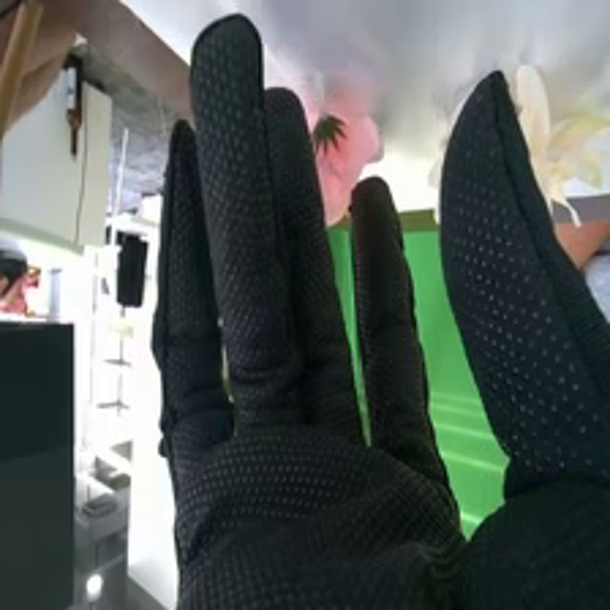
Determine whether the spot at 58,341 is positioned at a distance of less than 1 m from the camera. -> yes
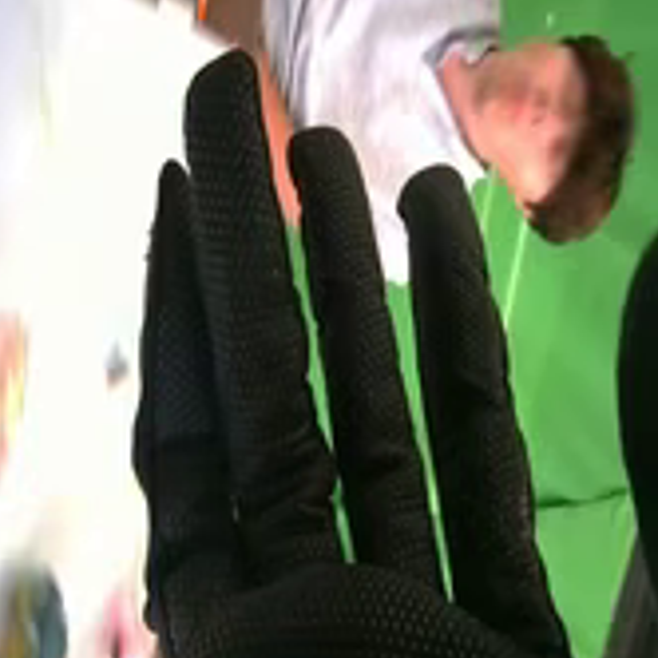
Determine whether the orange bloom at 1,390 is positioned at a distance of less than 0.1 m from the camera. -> no
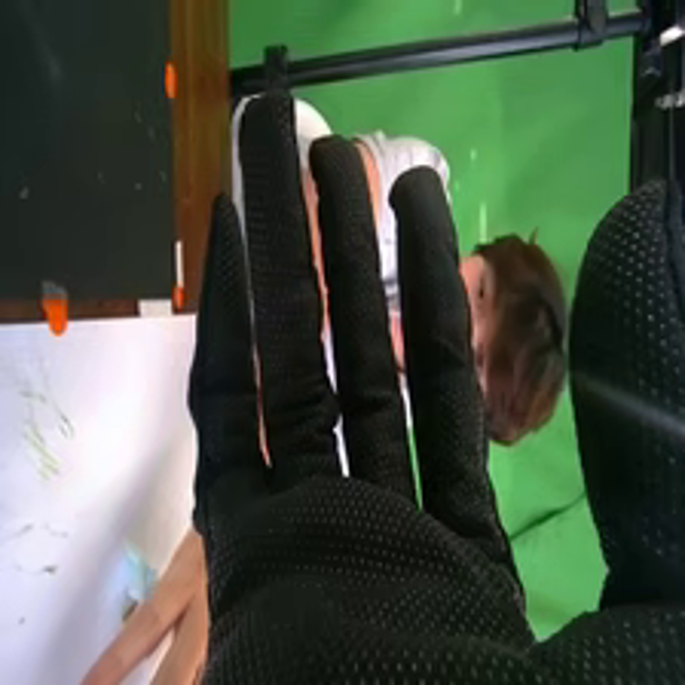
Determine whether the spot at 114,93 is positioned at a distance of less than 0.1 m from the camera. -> no
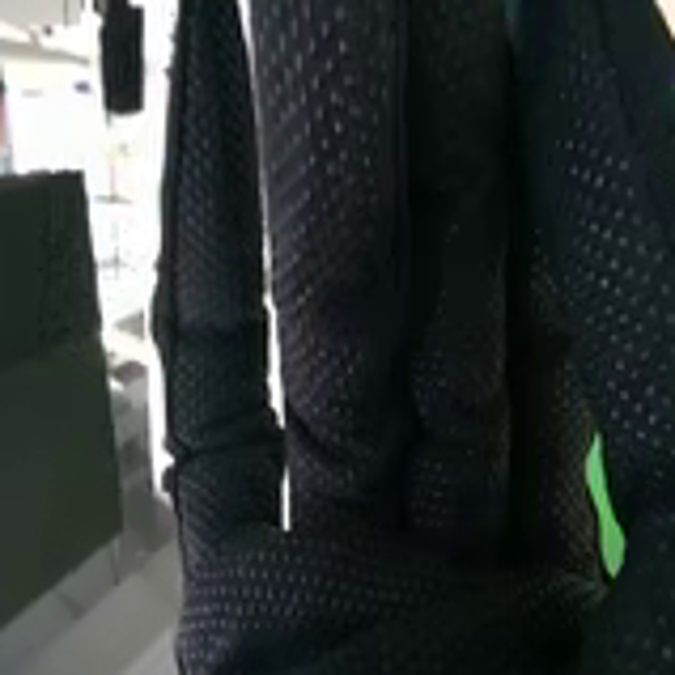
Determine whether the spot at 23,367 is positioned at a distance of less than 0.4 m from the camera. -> no
